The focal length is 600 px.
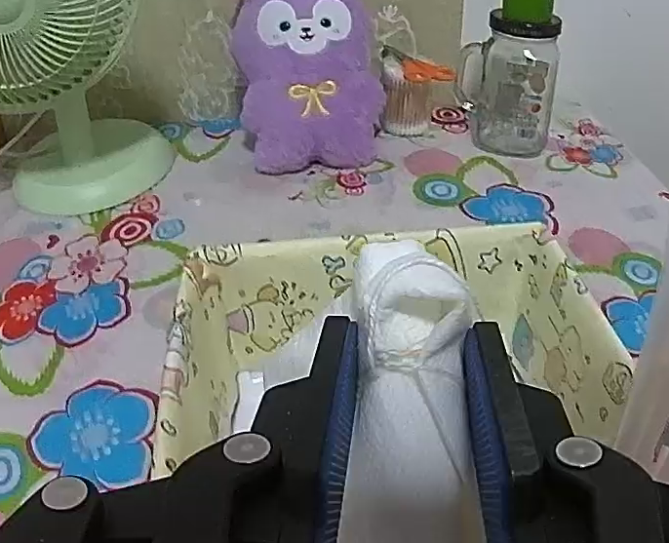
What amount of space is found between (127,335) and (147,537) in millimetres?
353

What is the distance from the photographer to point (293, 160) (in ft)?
1.845

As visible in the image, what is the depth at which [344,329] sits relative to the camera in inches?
4.41

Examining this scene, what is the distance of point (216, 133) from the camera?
649mm

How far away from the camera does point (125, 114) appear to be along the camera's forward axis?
0.666 metres

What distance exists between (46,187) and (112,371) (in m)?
0.242

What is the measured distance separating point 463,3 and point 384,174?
24.0 centimetres

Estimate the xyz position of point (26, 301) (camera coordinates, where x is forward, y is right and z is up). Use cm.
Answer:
(42.8, -24.1, -3.1)

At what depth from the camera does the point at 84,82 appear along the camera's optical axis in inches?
17.75

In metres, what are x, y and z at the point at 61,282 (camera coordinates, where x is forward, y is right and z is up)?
(0.447, -0.218, -0.015)

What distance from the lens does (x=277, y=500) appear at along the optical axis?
7.5cm

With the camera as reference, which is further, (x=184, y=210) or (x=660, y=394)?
(x=184, y=210)

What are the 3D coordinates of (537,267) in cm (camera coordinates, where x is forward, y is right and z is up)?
(31.8, 11.1, 0.0)

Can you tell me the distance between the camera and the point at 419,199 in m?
0.530

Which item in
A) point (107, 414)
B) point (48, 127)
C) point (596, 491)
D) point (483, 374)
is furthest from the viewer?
point (48, 127)

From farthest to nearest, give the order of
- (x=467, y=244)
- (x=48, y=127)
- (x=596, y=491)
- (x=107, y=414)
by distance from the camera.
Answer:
1. (x=48, y=127)
2. (x=107, y=414)
3. (x=467, y=244)
4. (x=596, y=491)

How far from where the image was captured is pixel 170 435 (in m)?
0.223

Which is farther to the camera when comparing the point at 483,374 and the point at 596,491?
the point at 483,374

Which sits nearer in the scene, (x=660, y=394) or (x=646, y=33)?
(x=660, y=394)

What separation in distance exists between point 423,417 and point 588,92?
2.388 feet

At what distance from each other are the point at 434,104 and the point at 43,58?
0.406m

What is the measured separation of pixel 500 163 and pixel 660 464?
18.48 inches

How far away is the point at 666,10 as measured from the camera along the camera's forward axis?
2.116 feet
